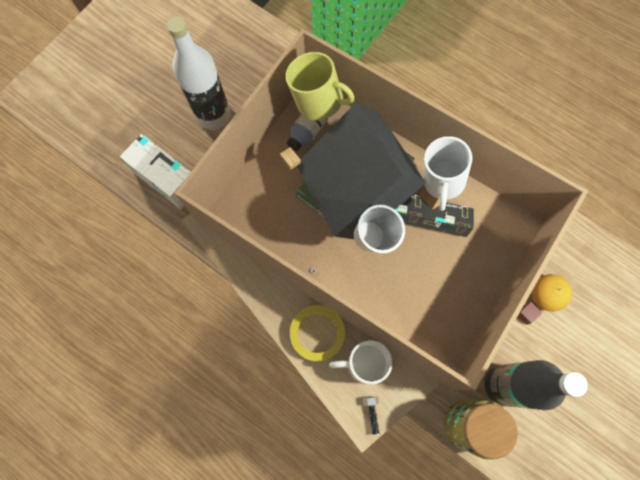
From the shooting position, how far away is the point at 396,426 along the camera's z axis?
6.144ft

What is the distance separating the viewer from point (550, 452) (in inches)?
38.71

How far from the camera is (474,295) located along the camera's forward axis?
105.6 cm

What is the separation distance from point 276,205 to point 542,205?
0.53 metres

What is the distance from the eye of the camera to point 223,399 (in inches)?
74.91

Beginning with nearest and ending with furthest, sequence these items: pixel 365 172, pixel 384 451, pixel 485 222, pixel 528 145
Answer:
pixel 365 172 < pixel 485 222 < pixel 384 451 < pixel 528 145

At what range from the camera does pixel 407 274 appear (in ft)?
3.51

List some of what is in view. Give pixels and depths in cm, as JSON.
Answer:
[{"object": "cup", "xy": [379, 230], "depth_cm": 96.5}, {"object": "box", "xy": [358, 170], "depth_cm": 94.5}]

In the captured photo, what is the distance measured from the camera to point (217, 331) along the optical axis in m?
1.97

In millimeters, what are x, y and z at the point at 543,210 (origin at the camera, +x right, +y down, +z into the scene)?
(443, -58, 1065)

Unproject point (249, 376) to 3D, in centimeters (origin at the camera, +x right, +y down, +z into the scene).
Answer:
(-25.2, 48.8, 192.3)

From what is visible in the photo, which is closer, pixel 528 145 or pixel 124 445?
pixel 124 445

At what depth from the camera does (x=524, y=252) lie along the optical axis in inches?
42.43

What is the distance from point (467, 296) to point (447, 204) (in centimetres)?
18.5

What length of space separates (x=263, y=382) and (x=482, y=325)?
42.24 inches

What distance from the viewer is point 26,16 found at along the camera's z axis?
233.3 cm

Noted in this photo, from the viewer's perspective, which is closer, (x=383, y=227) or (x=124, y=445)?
(x=383, y=227)

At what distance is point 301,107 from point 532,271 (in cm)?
51.1
